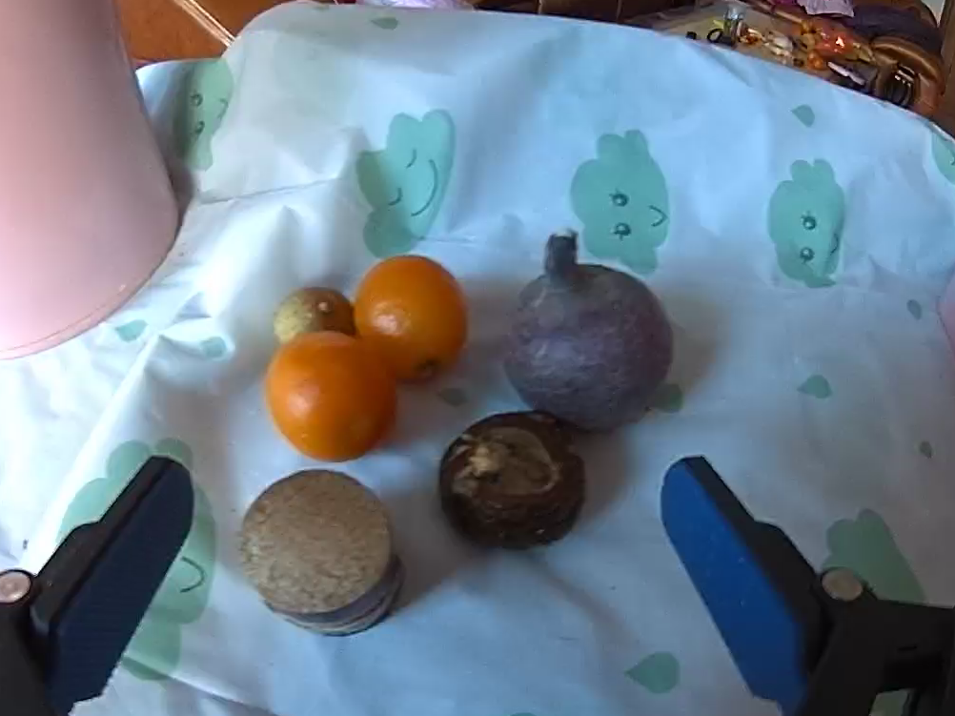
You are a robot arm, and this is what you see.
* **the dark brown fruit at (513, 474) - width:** 1.4 in
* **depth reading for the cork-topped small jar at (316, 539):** 4.6 in
